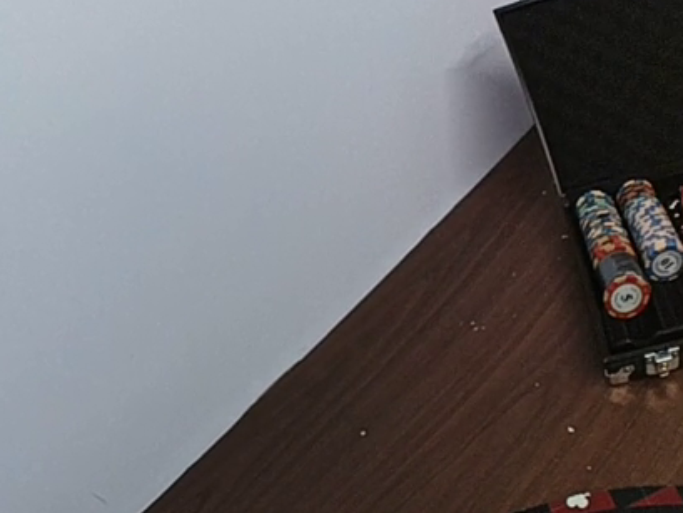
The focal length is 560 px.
Prompt: is the camera less than 100 cm away from the spot at pixel (x=418, y=269)
(Y/N)
Response: Y

Prompt: Tell me how far into the scene the spot at pixel (x=566, y=151) sits, measured from the camera.
Response: The distance from the camera to the spot at pixel (x=566, y=151) is 54.4 cm.

Prompt: checking depth order, the spot at pixel (x=4, y=199) or the spot at pixel (x=440, y=356) nearer the camera?
Response: Of the spot at pixel (x=4, y=199) and the spot at pixel (x=440, y=356), the lower depth value goes to the spot at pixel (x=4, y=199).

Prompt: I want to know how far the spot at pixel (x=196, y=378) is from the spot at pixel (x=566, y=151).
Response: As the crow flies, the spot at pixel (x=196, y=378) to the spot at pixel (x=566, y=151) is 43.9 cm.

Prompt: distance from camera to the spot at pixel (x=196, y=378)?
Response: From where the picture was taken, the spot at pixel (x=196, y=378) is about 52.8 cm away.

Prompt: Could you check which is nearer to the camera, the spot at pixel (x=473, y=271) or the spot at pixel (x=151, y=40)?
Response: Of the two, the spot at pixel (x=473, y=271) and the spot at pixel (x=151, y=40), the one nearest the camera is the spot at pixel (x=151, y=40).

Prompt: Can you estimate how far the spot at pixel (x=4, y=199) is from the spot at pixel (x=151, y=40)?
Response: A straight line from the spot at pixel (x=151, y=40) to the spot at pixel (x=4, y=199) would be 18.3 cm long.

